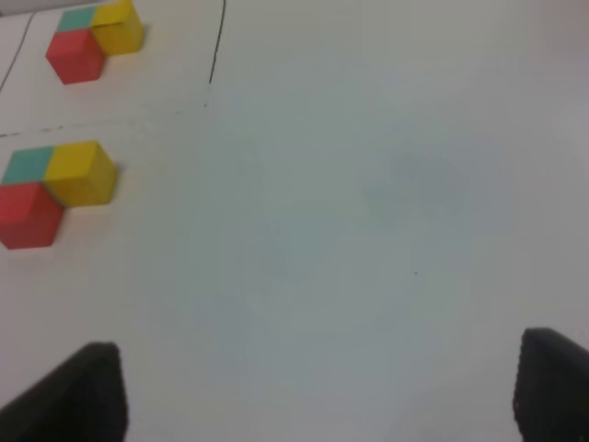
Determine how far the end effector tips are from the teal cube @ (28, 166). 39 cm.
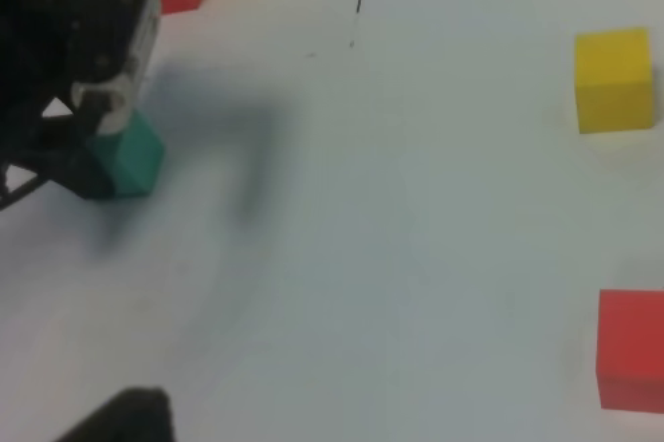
Determine how far the end effector tips are from the plain matte yellow cube @ (615, 98). 31 cm.
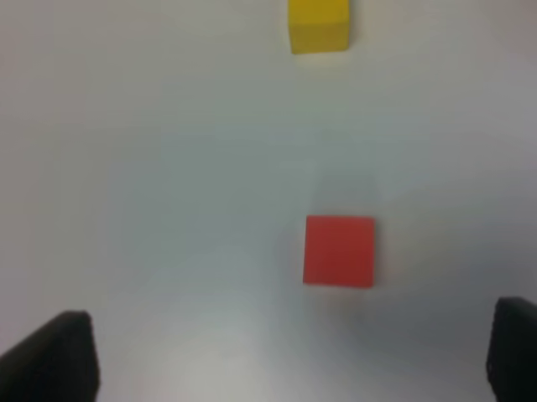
Determine how far the end effector tips are from the plain matte yellow cube. 24 cm.
